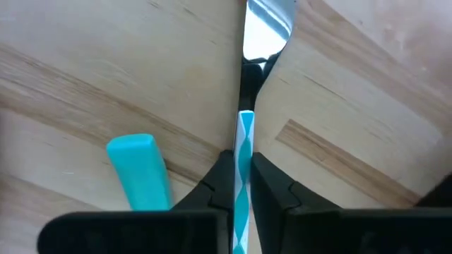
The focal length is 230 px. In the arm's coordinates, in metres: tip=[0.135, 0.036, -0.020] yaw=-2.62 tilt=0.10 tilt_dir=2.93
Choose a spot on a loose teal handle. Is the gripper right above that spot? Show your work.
Loose teal handle: pixel (141, 173)
Where the gripper would land: (247, 166)
Offset right in the picture ≈ -0.044 m
Offset up in the picture ≈ 0.007 m (measured in the arm's xy plane; from this camera angle, the point appears below the landing spot)
Picture right, in the arm's axes = (cos(yaw), sin(yaw)) = (cos(-2.62), sin(-2.62)) = (-0.867, -0.498)
Picture up, in the arm's axes = (-sin(yaw), cos(yaw)) = (0.498, -0.867)
Move = offset right × picture right + offset up × picture up = -0.044 × (-0.867, -0.498) + 0.007 × (0.498, -0.867) = (0.042, 0.016) m
Target = tip + move = (0.135, 0.036) + (0.042, 0.016) = (0.177, 0.052) m
Length of the move = √(0.042² + 0.016²) = 0.045 m
Lined up (within 0.02 m)? 0.045 ≥ 0.02, so no
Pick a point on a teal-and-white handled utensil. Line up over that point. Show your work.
Teal-and-white handled utensil: pixel (244, 141)
Where the gripper would land: (247, 166)
Offset right in the picture ≈ -0.003 m
Offset up in the picture ≈ 0.017 m
Picture right, in the arm's axes = (cos(yaw), sin(yaw)) = (cos(-2.62), sin(-2.62)) = (-0.867, -0.498)
Picture up, in the arm's axes = (-sin(yaw), cos(yaw)) = (0.498, -0.867)
Move = offset right × picture right + offset up × picture up = -0.003 × (-0.867, -0.498) + 0.017 × (0.498, -0.867) = (0.011, -0.013) m
Target = tip + move = (0.135, 0.036) + (0.011, -0.013) = (0.146, 0.023) m
Length of the move = √(0.011² + (-0.013)²) = 0.017 m
Already lined up (within 0.02 m)? 0.017 < 0.02, so yes
